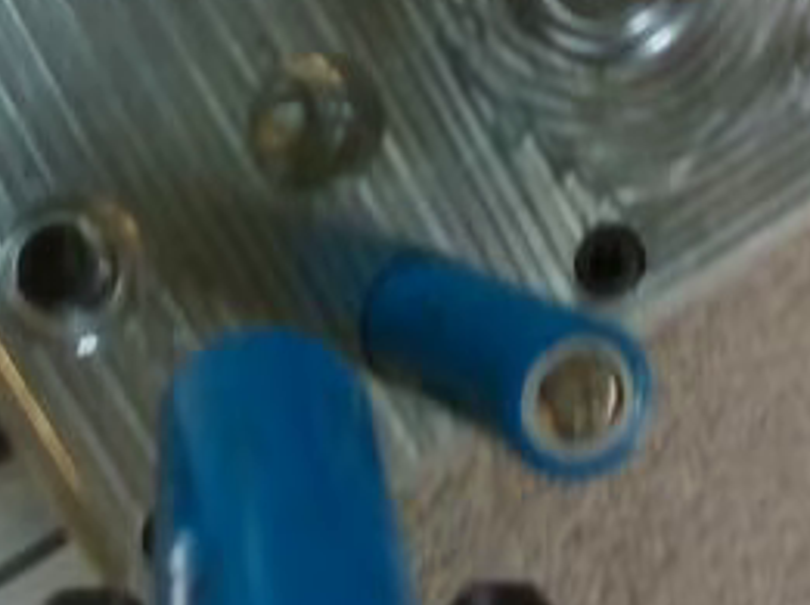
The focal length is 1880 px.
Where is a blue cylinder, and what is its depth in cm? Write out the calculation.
Location: (445, 330)
Opposite edges: (477, 420), (538, 298)
Size in pixels = √((538 − 477)² + (420 − 298)²) = 136 px
True size ≈ 1.5 cm
Depth = focal length × true size / size in pixels = 1880 × 1.5 / 136 = 20.7 cm
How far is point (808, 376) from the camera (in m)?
0.328
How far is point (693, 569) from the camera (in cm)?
32.6
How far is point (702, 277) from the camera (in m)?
0.258
